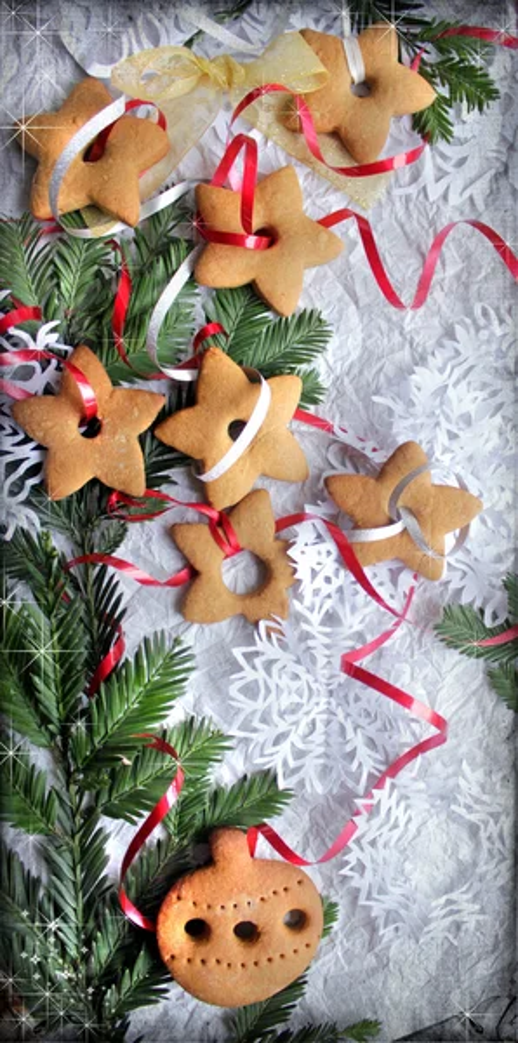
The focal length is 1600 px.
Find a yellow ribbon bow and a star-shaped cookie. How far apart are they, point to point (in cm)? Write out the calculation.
Yellow ribbon bow: pixel (209, 87), depth ≈ 76.5 cm
Star-shaped cookie: pixel (228, 421), depth ≈ 75.9 cm
Offset across the image ≈ 16.1 cm
Depth offset = 76.5 - 75.9 = 0.6 cm
Straight-line distance = √(offset across the image² + depth offset²) = √(16.1² + 0.6²) = 16.1 cm
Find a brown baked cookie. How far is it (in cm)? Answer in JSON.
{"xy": [239, 925], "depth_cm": 77.6}
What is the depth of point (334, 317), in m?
0.782
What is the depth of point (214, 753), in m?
0.775
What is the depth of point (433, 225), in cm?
78.6
